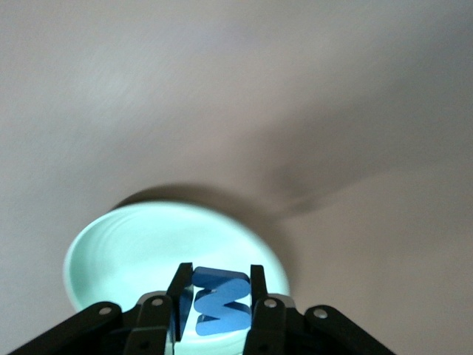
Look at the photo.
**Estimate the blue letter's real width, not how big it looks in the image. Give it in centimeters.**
2.5 cm

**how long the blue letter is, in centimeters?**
3.5 cm

